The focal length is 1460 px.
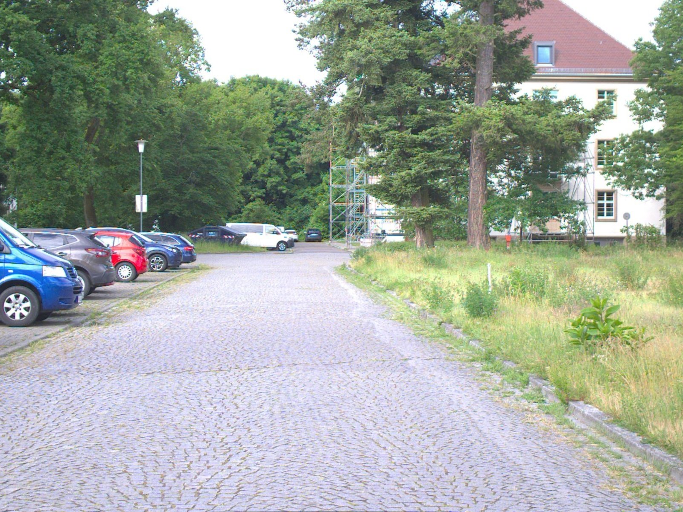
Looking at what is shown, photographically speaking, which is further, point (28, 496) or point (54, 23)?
point (54, 23)

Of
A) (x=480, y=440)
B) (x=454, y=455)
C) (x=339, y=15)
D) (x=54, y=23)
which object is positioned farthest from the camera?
(x=54, y=23)

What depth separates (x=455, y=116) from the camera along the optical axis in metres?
65.3

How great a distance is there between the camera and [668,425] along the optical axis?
10.8 meters

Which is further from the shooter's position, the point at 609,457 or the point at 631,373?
the point at 631,373

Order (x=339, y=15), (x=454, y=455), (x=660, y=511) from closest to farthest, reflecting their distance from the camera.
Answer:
(x=660, y=511) → (x=454, y=455) → (x=339, y=15)

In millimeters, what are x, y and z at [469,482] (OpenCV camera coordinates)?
(787, 1377, 8980)

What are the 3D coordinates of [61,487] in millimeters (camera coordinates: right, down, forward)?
(-1663, 1367, 8657)

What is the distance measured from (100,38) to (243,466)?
65.5m

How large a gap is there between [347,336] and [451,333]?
227 centimetres

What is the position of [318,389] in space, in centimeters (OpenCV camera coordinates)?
(-22, 126, 1392)

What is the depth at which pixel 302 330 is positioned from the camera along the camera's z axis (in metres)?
21.7

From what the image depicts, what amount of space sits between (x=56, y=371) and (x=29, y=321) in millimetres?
7983

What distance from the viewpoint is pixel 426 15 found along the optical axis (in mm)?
67603

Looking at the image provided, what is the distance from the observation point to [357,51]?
2547 inches

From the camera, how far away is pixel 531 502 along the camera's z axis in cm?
834

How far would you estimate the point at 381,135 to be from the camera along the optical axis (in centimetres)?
6493

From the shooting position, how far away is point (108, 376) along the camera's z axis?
15301mm

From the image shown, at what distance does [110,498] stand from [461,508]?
6.51 ft

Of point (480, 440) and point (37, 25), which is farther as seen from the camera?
point (37, 25)

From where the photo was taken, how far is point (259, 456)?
9706mm

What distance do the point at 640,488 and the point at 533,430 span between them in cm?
256

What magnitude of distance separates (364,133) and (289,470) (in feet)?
191
